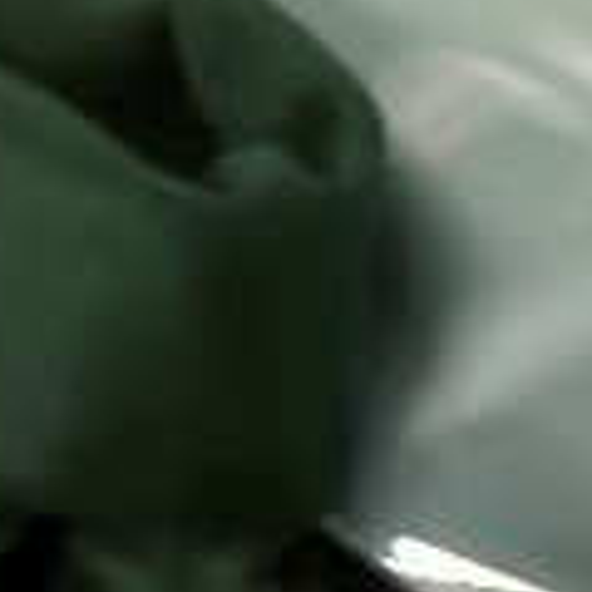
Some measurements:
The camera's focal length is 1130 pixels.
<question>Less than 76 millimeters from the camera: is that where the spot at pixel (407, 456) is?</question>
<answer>No.</answer>
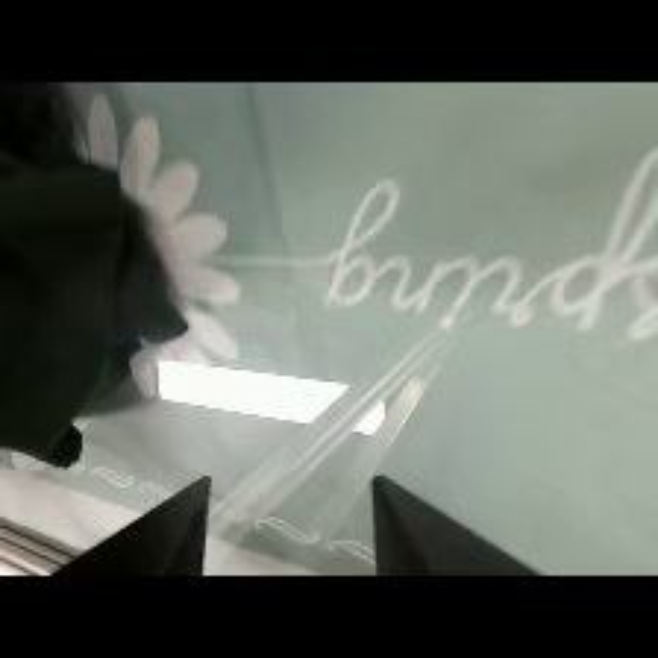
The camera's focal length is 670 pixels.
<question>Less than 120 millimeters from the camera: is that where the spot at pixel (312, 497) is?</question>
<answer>No.</answer>
